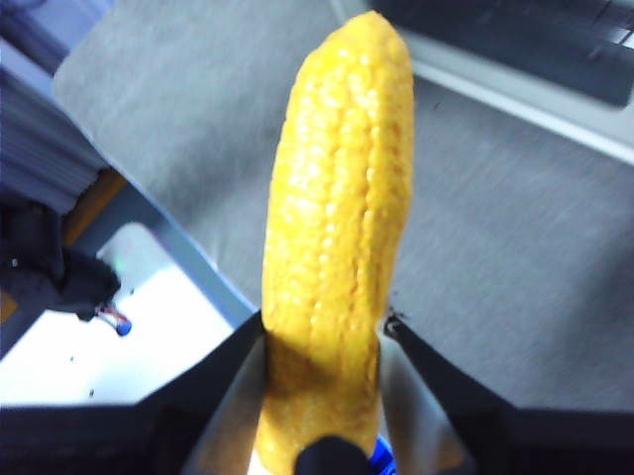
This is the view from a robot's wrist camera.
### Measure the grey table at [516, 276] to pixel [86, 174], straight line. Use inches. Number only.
64.4

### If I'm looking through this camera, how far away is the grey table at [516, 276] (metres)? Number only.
0.349

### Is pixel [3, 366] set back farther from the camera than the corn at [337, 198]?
yes

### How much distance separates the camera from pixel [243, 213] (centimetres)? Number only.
46.6

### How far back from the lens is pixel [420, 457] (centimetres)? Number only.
9.1

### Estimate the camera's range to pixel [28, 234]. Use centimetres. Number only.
39.4

